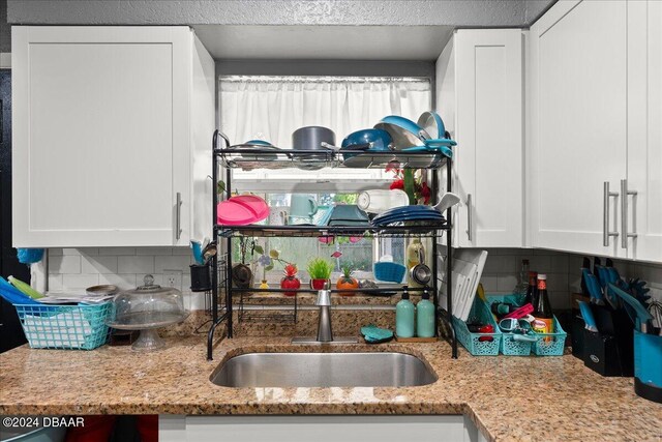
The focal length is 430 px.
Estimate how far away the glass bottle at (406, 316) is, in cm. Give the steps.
Opposite edges: (405, 288), (405, 338)
Actual size ≈ 21.5 cm
Apparent size = 338 − 288 = 50 px
Distance = focal length × actual size / apparent size = 430 × 21.5 / 50 = 184.9 cm
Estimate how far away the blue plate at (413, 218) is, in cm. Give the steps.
Opposite edges: (372, 221), (443, 216)
Actual size ≈ 26.9 cm
Apparent size = √((443 − 372)² + (221 − 216)²) = 71 px
Distance = focal length × actual size / apparent size = 430 × 26.9 / 71 = 162.9 cm
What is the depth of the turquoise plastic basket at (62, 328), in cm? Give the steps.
Opposite edges: (22, 329), (108, 326)
Actual size ≈ 34.7 cm
Apparent size = √((108 − 22)² + (329 − 326)²) = 86 px
Distance = focal length × actual size / apparent size = 430 × 34.7 / 86 = 173.5 cm
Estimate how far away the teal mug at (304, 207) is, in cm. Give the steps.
Opposite edges: (289, 205), (316, 205)
Actual size ≈ 11.8 cm
Apparent size = 316 − 289 = 27 px
Distance = focal length × actual size / apparent size = 430 × 11.8 / 27 = 187.9 cm
